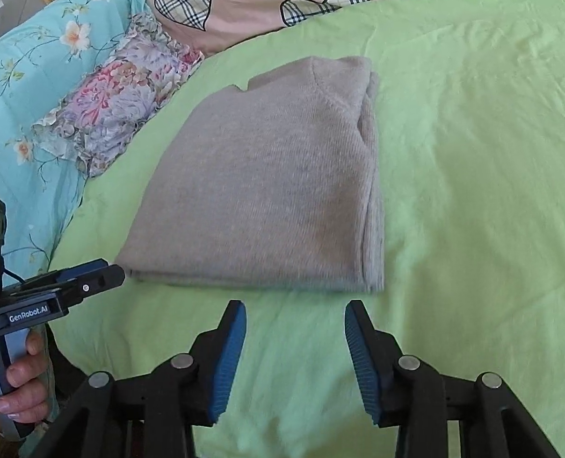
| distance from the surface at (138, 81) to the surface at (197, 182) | 56.3 cm. |
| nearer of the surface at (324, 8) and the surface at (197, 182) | The surface at (197, 182). |
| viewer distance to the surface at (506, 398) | 5.0 cm. |
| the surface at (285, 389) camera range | 14.9 cm. |
